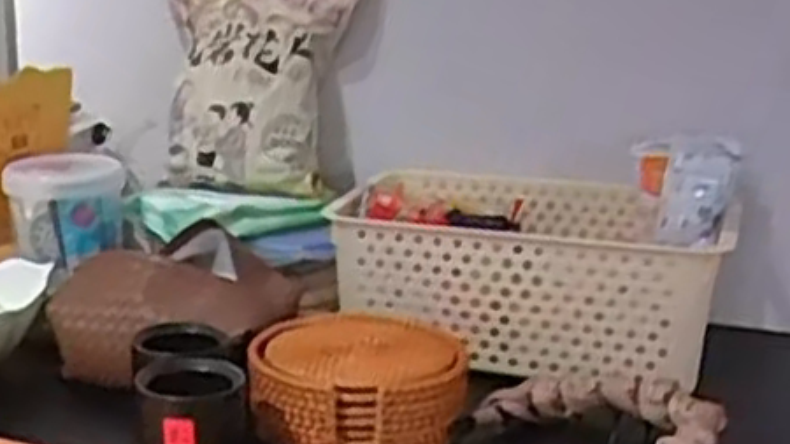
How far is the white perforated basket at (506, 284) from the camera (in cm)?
95.1
